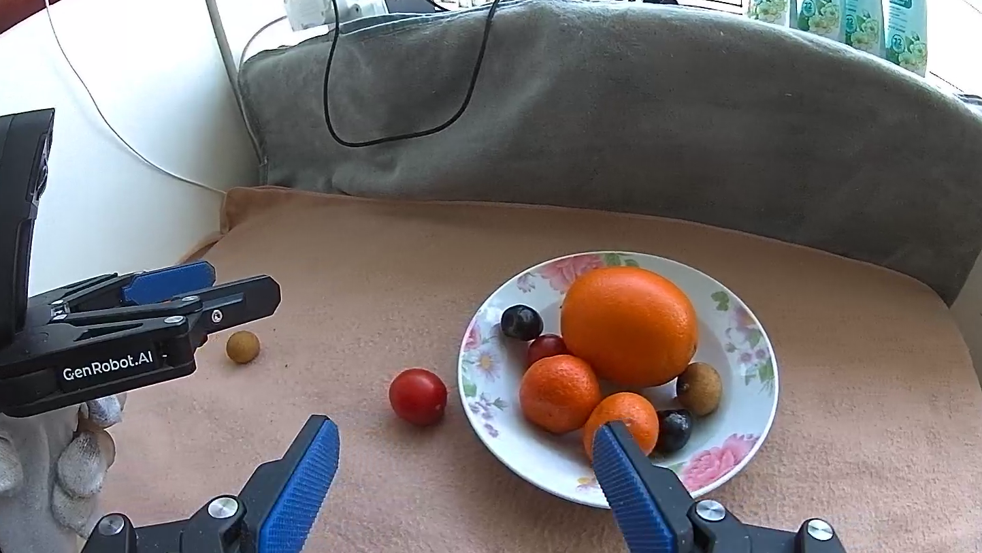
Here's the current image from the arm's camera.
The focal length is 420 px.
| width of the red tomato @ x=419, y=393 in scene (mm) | 32 |
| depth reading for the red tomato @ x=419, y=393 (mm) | 225 |
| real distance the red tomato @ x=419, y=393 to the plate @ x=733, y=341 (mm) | 185 |
